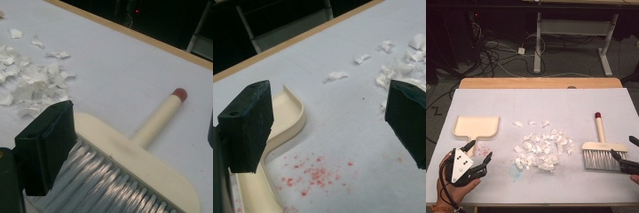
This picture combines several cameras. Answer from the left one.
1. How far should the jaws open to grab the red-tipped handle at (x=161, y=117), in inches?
roughly 0.9 in
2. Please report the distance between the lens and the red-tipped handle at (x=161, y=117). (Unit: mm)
roughly 262 mm
